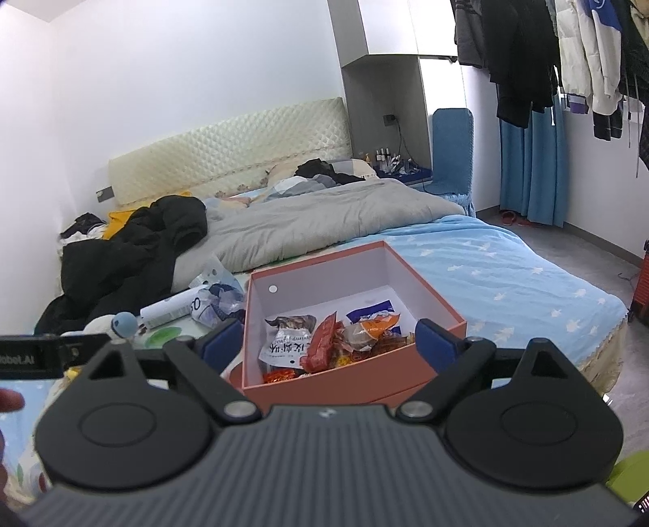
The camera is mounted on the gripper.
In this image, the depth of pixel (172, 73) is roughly 67.2 inches.
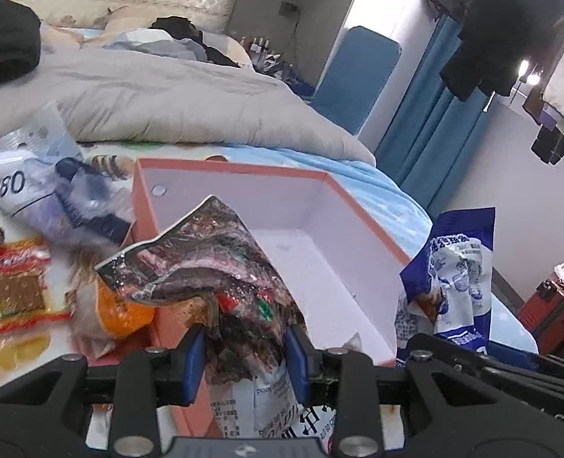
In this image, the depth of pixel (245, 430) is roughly 5.1 inches.
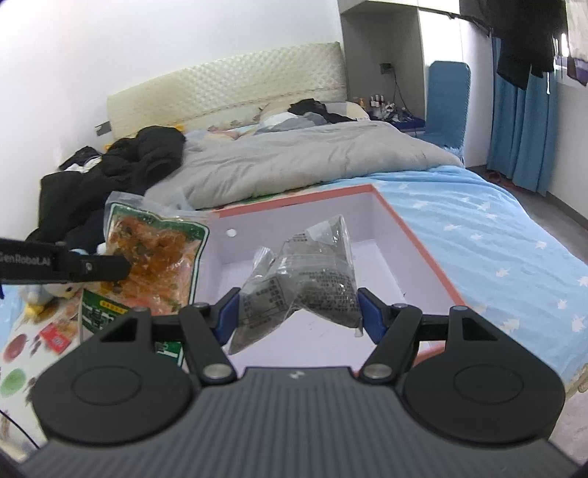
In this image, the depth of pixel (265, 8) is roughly 59.3 inches.
